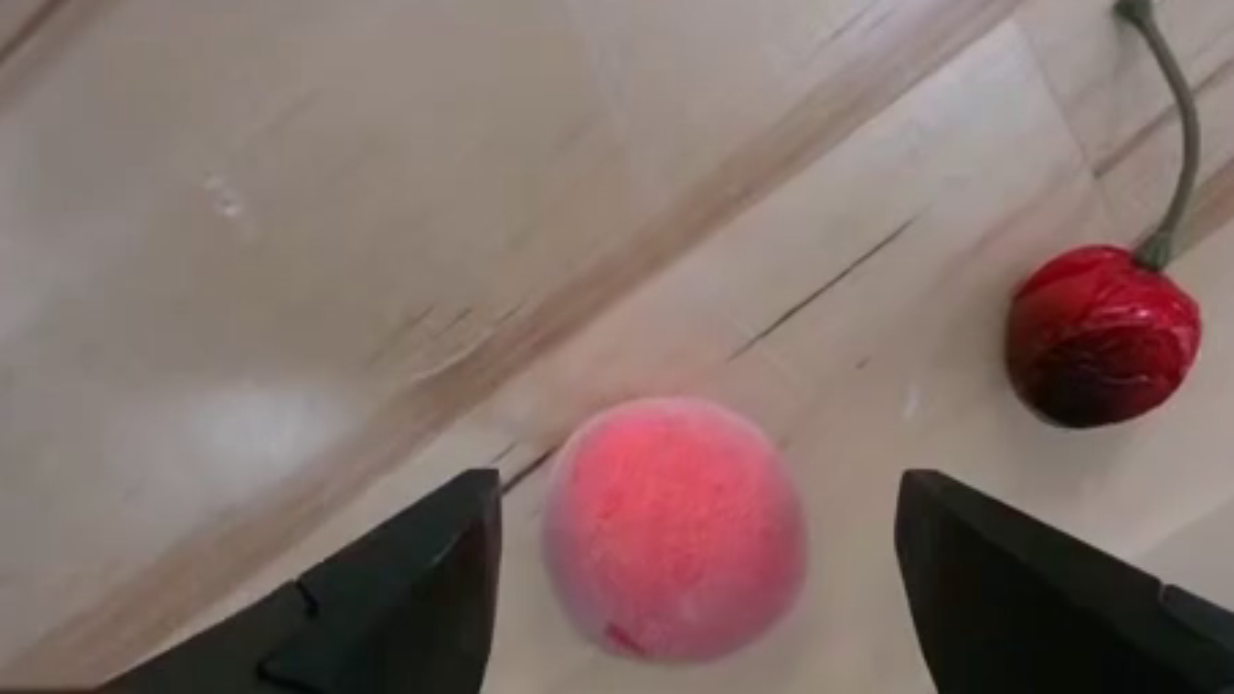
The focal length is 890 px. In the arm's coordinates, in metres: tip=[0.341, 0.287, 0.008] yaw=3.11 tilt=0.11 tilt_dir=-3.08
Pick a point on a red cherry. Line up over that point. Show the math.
Red cherry: pixel (1103, 333)
Going straight down, the gripper lands at: (718, 517)
Offset right in the picture ≈ 0.048 m
Offset up in the picture ≈ 0.021 m
Picture right, in the arm's axes = (cos(yaw), sin(yaw)) = (cos(3.11), sin(3.11)) = (-1.000, 0.032)
Picture up, in the arm's axes = (-sin(yaw), cos(yaw)) = (-0.032, -1.000)
Move = offset right × picture right + offset up × picture up = 0.048 × (-1.000, 0.032) + 0.021 × (-0.032, -1.000) = (-0.049, -0.019) m
Target = tip + move = (0.341, 0.287) + (-0.049, -0.019) = (0.292, 0.268) m
Length of the move = √((-0.049)² + (-0.019)²) = 0.053 m
Already lined up (within 0.02 m)? 0.053 ≥ 0.02, so no
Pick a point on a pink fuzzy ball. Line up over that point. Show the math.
Pink fuzzy ball: pixel (675, 533)
Going straight down, the gripper lands at: (718, 517)
Offset right in the picture ≈ -0.006 m
Offset up in the picture ≈ 0.002 m
Picture right, in the arm's axes = (cos(yaw), sin(yaw)) = (cos(3.11), sin(3.11)) = (-1.000, 0.032)
Picture up, in the arm's axes = (-sin(yaw), cos(yaw)) = (-0.032, -1.000)
Move = offset right × picture right + offset up × picture up = -0.006 × (-1.000, 0.032) + 0.002 × (-0.032, -1.000) = (0.006, -0.002) m
Target = tip + move = (0.341, 0.287) + (0.006, -0.002) = (0.347, 0.285) m
Length of the move = √(0.006² + (-0.002)²) = 0.006 m
Already lined up (within 0.02 m)? 0.006 < 0.02, so yes
